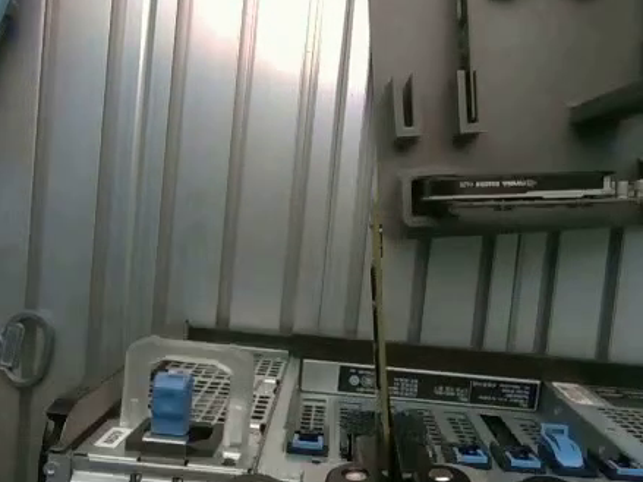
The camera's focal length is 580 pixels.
depth of the spot at (88, 112)
Measure in cm. Just the number. 35.1
How far back from the lens is the spot at (81, 220)? Measure in cm. Just the number. 35.4
Is the spot at (195, 6) more distant from the camera than 58 centimetres? Reply YES or NO. NO
